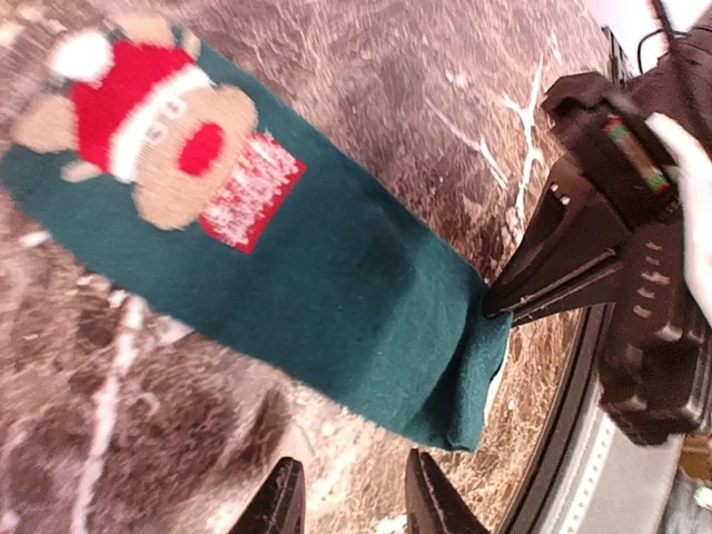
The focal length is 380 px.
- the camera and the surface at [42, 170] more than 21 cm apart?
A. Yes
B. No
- B.
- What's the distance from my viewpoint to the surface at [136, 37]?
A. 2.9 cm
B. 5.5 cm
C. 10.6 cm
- C.
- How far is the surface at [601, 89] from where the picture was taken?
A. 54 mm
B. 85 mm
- B.
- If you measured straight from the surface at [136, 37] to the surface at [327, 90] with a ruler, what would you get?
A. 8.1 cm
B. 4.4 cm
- A.
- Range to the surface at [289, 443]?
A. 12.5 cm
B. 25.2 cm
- A.
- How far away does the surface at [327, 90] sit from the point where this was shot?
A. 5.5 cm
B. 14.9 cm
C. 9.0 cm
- B.
